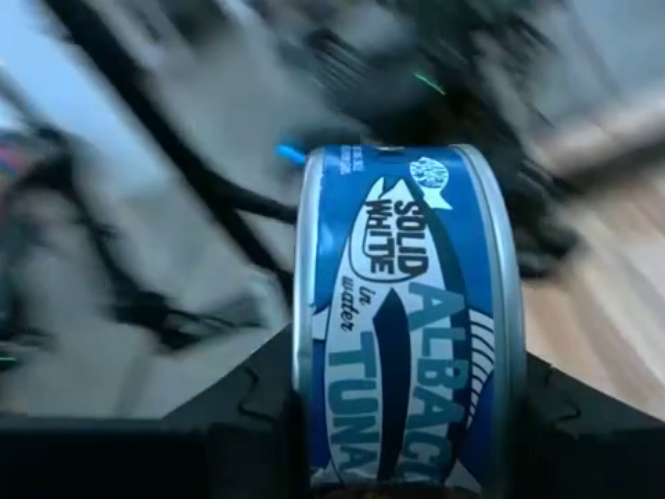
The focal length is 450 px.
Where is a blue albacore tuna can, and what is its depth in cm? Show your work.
Position in the image: (410, 345)
Endpoints: (294, 320), (521, 320)
Size in pixels = 521 - 294 = 227 px
Actual size ≈ 3.7 cm
Distance = focal length · actual size / size in pixels = 450 · 3.7 / 227 = 7.3 cm
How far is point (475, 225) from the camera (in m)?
0.076
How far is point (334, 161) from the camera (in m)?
0.085
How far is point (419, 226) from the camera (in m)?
0.077
